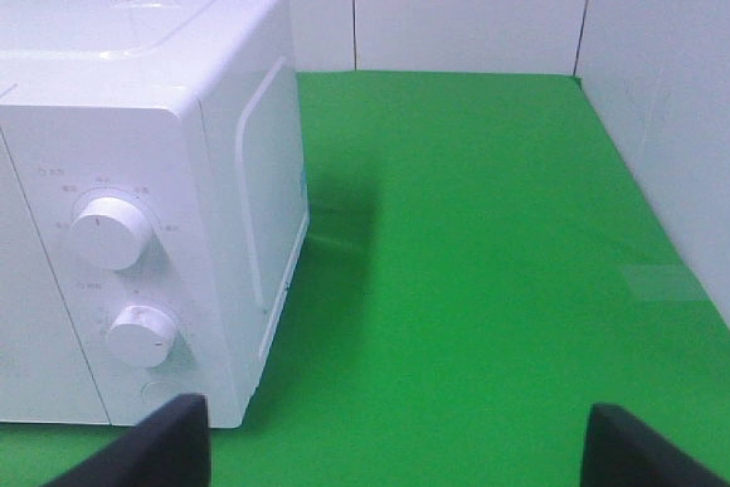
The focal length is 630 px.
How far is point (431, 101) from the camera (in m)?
0.963
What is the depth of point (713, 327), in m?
0.551
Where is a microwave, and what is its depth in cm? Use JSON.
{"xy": [155, 195], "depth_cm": 33.2}
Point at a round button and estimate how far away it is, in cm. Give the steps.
Position in the image: (141, 336)
Opposite edges: (127, 364), (155, 309)
Size in pixels = √((155 − 127)² + (364 − 309)²) = 62 px
Actual size ≈ 3.8 cm
Depth = focal length × actual size / size in pixels = 630 × 3.8 / 62 = 38.6 cm
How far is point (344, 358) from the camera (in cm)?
51.6
